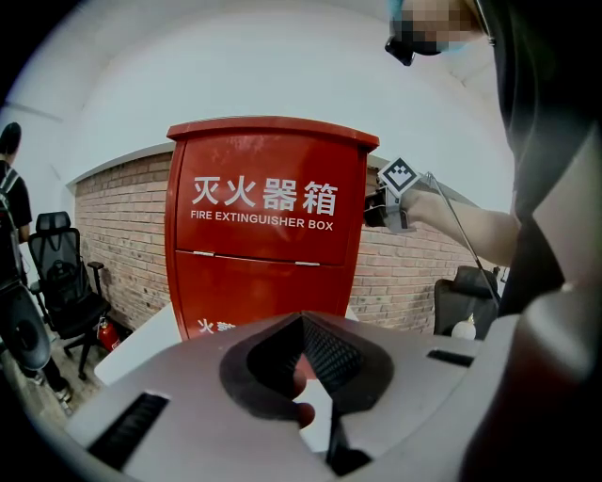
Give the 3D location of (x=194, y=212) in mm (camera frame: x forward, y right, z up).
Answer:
(190, -166, 46)

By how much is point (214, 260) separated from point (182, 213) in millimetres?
94

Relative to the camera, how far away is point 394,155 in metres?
0.480

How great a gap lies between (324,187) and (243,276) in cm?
18.2

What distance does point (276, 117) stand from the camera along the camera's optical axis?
0.166m

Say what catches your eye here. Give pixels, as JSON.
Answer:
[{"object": "small fire extinguisher", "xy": [106, 334]}]

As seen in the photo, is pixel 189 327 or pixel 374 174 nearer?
pixel 189 327

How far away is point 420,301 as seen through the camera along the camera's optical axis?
78.9 centimetres

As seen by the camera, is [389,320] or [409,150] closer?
[409,150]

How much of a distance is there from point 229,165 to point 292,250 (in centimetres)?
15.9

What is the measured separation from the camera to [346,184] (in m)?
0.198

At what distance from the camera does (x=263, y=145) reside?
18.0 cm

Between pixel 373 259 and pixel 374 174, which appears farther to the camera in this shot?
pixel 373 259

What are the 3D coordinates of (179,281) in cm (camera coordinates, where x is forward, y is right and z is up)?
(20.5, -21.8, -7.3)

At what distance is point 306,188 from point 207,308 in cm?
26.4

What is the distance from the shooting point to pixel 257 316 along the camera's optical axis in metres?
0.224

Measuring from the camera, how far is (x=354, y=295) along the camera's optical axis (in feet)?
2.378

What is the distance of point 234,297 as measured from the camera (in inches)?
8.51
